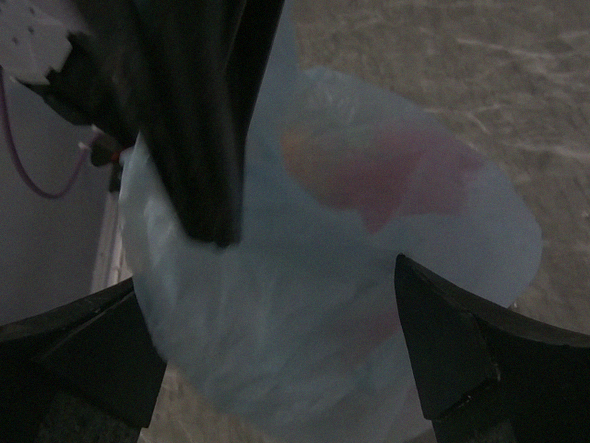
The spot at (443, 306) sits 10.0 cm from the camera.
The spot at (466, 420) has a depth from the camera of 8.6 cm.
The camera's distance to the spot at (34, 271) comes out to 51.5 cm.
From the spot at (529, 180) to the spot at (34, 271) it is 61.8 cm.
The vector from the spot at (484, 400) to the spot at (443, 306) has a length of 2.7 cm.
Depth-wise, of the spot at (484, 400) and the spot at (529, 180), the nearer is the spot at (484, 400).
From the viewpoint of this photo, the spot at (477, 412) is 8.1 cm away.
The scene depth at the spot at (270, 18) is 9.4 cm.
